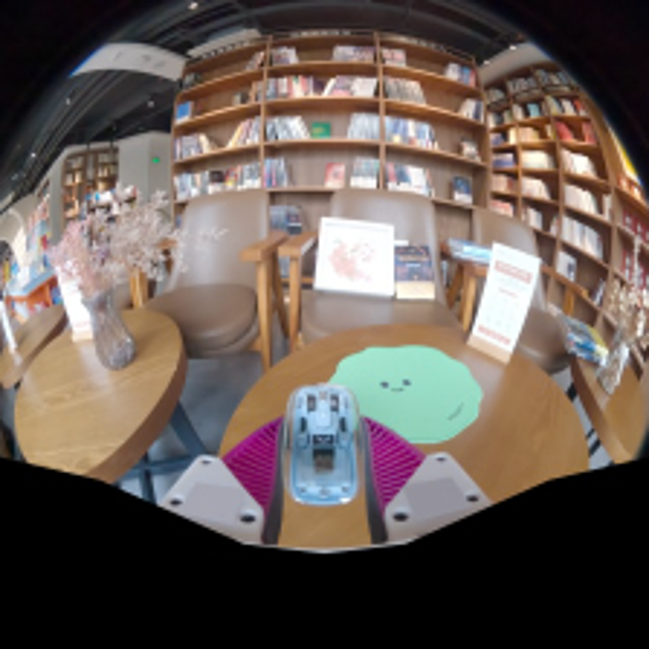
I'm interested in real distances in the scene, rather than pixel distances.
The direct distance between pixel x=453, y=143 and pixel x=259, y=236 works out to 189.6 cm.
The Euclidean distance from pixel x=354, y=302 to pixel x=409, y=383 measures 51.4 cm.
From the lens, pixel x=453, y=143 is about 153.7 cm away.
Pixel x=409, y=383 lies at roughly 37.5 cm from the camera.
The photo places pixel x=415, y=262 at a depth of 91.8 cm.
